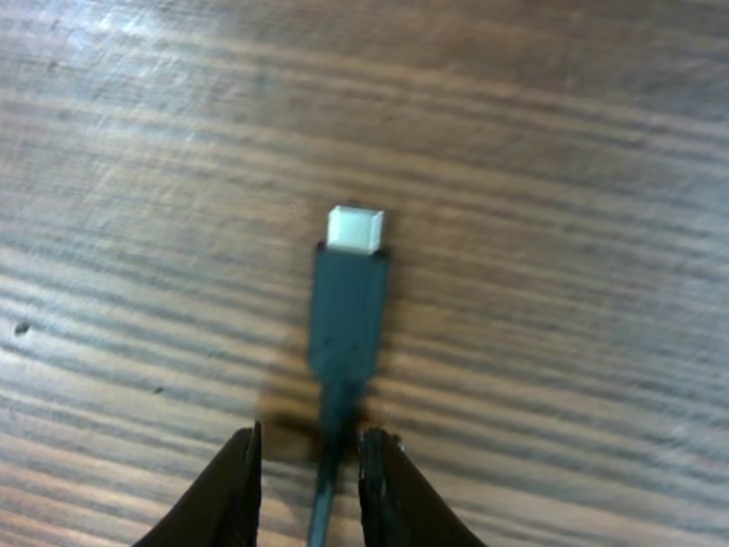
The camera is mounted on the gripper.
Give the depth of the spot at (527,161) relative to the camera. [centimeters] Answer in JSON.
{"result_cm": 7.9}
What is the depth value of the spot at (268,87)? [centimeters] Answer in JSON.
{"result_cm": 7.6}
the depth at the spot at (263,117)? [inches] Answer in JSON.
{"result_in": 3.1}
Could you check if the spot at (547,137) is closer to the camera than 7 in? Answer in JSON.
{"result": true}
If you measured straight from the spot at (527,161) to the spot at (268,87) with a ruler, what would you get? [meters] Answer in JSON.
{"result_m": 0.042}
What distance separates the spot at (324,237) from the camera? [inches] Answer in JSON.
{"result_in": 3.3}
